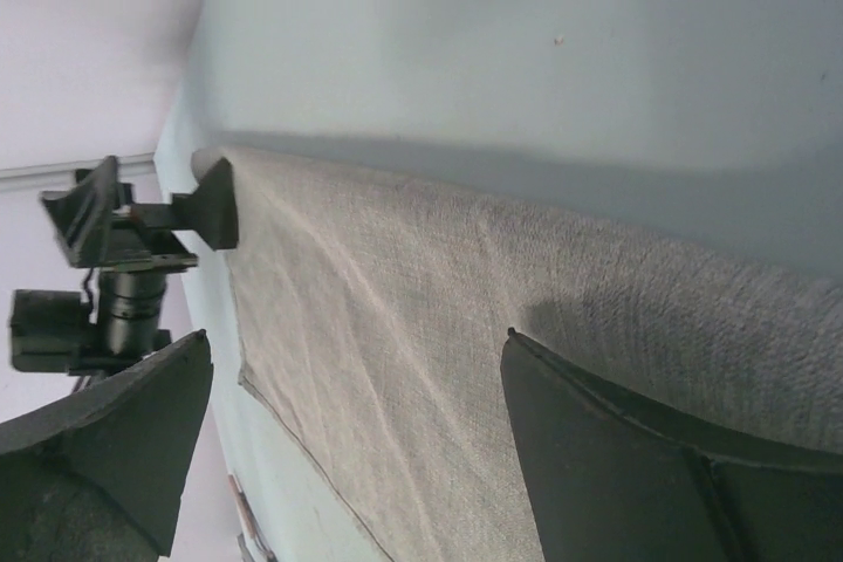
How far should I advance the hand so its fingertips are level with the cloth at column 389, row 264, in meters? 0.072 m
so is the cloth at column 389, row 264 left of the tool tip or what No
